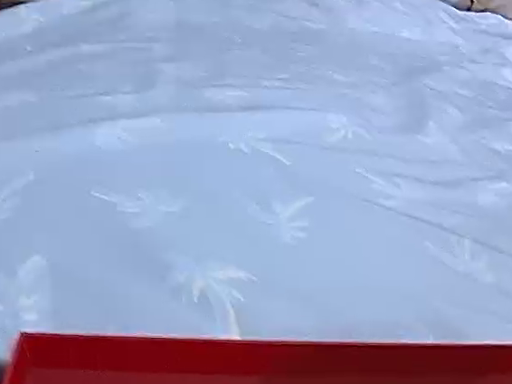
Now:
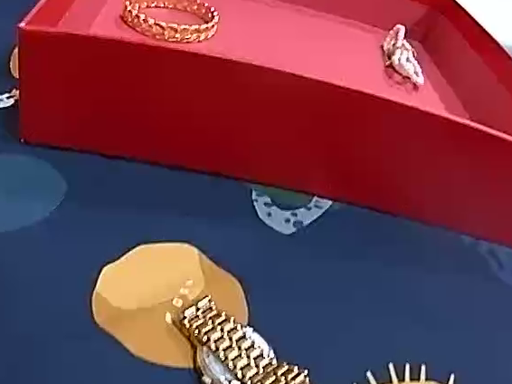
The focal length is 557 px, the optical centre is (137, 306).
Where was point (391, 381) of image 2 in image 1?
out of view
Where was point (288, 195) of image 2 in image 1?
out of view
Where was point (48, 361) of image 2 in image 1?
out of view
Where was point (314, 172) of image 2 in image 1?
out of view
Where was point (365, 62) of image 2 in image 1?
out of view
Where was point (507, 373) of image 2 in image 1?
out of view
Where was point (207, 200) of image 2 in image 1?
out of view
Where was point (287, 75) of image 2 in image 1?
out of view
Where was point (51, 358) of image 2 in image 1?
out of view
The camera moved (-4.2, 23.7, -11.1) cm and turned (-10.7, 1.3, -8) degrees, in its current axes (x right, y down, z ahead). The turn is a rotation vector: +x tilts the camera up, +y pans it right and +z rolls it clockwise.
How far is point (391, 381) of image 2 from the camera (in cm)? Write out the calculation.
Same point in image 1: out of view, so can't triangulate
Estimated depth ≈ 15.4 cm
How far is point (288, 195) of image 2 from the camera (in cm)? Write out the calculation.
Same point in image 1: out of view, so can't triangulate
Estimated depth ≈ 19.9 cm
